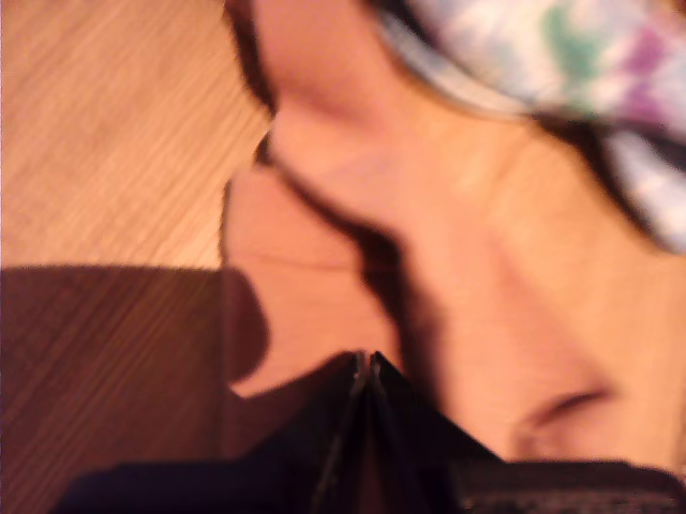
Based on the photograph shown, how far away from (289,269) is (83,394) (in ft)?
0.21

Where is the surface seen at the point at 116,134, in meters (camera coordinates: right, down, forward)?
(-0.075, -0.041, 0.157)

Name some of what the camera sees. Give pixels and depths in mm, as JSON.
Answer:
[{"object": "pink sock", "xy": [323, 311], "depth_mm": 151}]

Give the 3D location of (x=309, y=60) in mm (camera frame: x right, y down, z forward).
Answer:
(-14, -67, 162)

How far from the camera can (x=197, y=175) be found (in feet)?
0.52

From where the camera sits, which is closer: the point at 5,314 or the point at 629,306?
the point at 5,314

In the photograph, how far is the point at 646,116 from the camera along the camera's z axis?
0.18 m

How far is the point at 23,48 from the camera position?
160 millimetres

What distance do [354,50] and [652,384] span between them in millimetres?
155

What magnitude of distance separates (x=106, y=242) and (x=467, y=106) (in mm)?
145

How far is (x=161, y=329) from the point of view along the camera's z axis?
0.14m

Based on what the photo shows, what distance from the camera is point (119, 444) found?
0.12 metres

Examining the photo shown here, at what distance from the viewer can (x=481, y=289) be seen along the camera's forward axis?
15.1 cm

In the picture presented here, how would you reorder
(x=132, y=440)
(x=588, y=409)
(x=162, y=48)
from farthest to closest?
(x=162, y=48) > (x=588, y=409) > (x=132, y=440)

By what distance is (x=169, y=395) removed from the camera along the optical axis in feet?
0.43

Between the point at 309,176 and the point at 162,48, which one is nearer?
the point at 309,176

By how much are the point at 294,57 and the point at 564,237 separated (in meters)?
0.12

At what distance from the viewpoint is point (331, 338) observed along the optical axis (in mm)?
148
